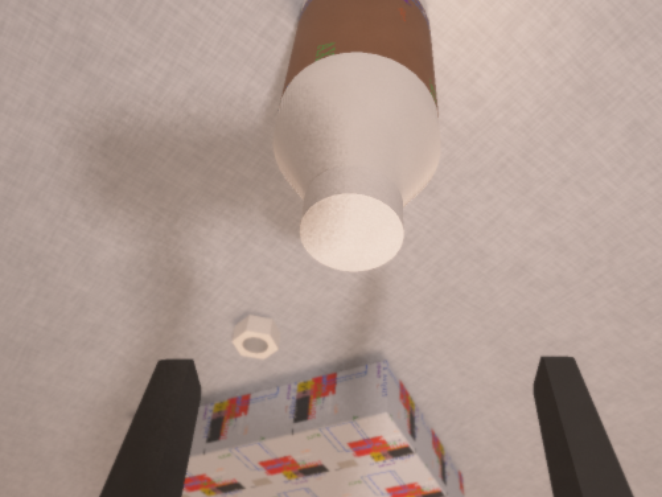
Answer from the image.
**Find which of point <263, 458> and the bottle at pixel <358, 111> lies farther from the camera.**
point <263, 458>

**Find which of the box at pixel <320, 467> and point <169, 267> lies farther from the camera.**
box at pixel <320, 467>

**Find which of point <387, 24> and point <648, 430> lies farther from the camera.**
point <648, 430>

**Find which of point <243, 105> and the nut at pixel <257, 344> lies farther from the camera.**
nut at pixel <257, 344>

